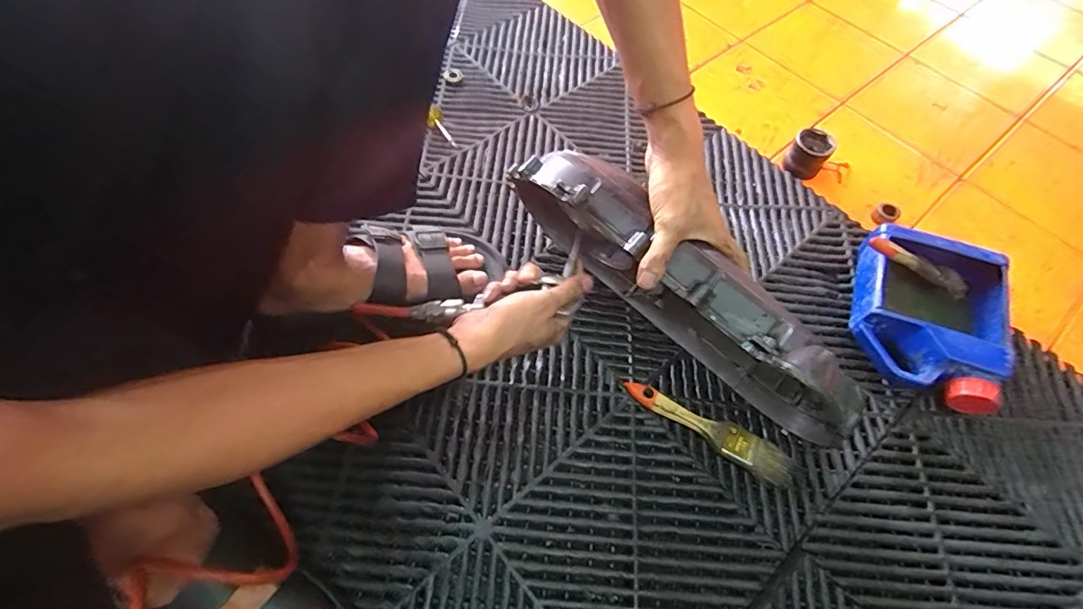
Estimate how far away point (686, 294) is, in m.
0.463
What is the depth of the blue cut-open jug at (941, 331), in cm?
55.9
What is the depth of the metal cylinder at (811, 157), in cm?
69.2
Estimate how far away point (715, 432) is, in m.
0.505
